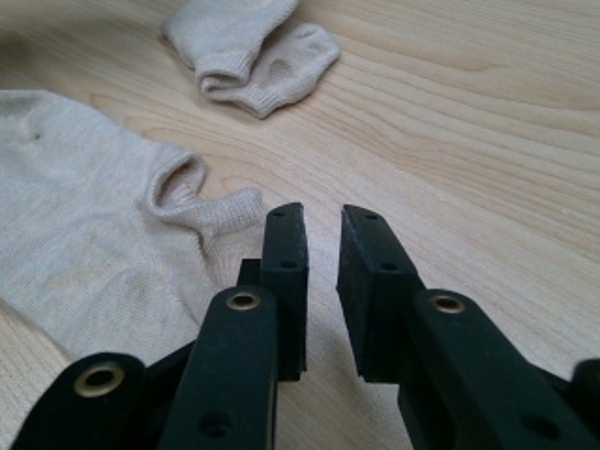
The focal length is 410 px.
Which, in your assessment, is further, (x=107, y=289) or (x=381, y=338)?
(x=107, y=289)

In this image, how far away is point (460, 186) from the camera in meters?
0.150

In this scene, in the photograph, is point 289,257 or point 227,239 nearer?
point 289,257

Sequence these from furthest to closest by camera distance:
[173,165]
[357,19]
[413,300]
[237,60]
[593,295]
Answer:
1. [357,19]
2. [237,60]
3. [173,165]
4. [593,295]
5. [413,300]

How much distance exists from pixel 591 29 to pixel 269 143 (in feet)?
0.568

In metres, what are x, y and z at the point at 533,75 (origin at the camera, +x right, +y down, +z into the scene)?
(0.105, -0.067, 0.186)

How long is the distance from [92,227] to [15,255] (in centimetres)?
2.8

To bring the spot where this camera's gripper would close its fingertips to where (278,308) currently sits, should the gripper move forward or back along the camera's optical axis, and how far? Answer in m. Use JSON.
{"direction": "back", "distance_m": 0.038}

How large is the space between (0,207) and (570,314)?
20.5 centimetres

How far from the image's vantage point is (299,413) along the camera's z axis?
107 mm

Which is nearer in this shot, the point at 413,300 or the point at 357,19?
the point at 413,300

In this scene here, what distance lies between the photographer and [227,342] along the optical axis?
6.0 centimetres

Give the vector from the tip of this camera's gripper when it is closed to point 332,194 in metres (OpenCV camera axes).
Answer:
(0.007, -0.018, 0.039)

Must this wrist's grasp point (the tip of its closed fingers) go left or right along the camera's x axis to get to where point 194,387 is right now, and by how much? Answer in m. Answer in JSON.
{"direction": "left", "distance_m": 0.019}

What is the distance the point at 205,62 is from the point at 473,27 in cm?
13.9

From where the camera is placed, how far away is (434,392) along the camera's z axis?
0.063 m

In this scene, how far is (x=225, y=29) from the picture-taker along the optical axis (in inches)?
8.04

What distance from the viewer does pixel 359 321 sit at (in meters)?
0.080

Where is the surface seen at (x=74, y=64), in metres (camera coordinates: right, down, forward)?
(-0.124, -0.088, 0.218)

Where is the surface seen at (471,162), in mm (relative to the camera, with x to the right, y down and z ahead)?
(65, -24, 156)

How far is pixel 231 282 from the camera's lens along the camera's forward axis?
0.433ft

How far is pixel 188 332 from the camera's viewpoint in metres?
0.120

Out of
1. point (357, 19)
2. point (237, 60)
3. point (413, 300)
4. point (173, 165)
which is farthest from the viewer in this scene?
point (357, 19)

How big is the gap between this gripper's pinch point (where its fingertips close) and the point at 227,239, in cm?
4.2

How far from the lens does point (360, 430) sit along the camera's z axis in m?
0.104

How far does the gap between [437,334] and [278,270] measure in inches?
1.12

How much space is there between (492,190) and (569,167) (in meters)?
0.032
